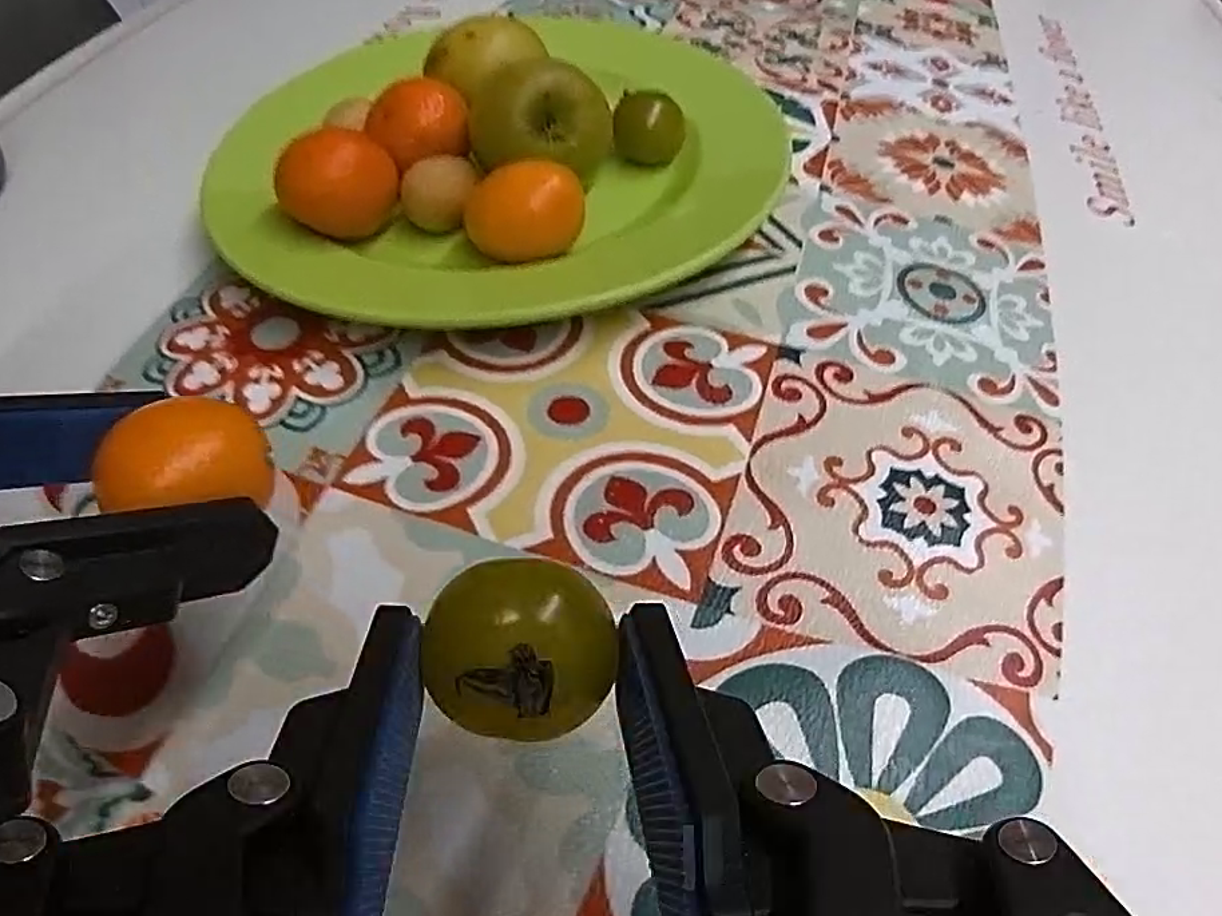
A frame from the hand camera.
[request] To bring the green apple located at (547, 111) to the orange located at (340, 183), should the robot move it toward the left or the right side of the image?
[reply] Left.
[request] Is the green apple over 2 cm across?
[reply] Yep.
